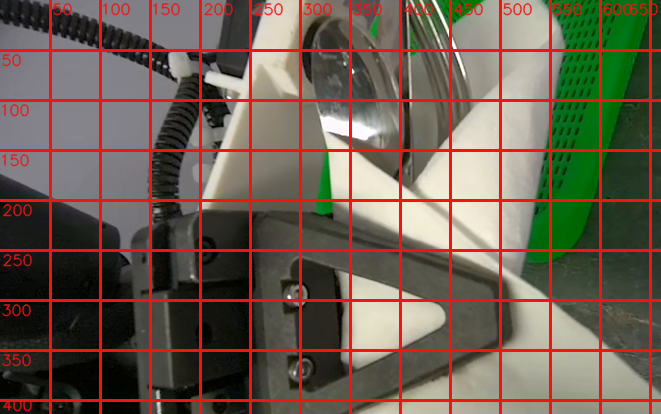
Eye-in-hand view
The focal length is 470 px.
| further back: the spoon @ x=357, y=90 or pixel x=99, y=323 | Pixel x=99, y=323. |
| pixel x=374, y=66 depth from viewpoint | 5.8 inches. |
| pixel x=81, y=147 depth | 26.1 inches. |
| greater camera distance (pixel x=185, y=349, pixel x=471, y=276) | Pixel x=185, y=349. |
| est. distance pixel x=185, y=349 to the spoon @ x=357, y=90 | 3.5 inches. |
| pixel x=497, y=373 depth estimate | 4.6 inches. |
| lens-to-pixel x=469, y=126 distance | 5.1 inches. |
